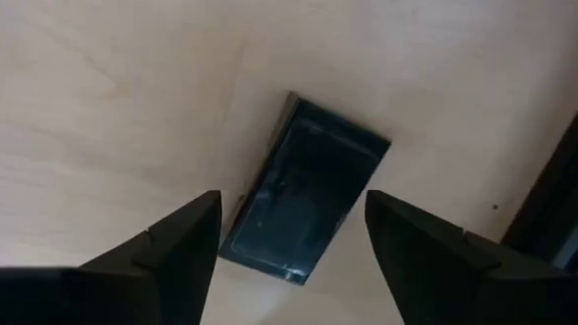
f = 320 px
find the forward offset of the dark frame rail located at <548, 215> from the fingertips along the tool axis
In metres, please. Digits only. 0.016
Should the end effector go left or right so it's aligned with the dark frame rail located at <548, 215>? right
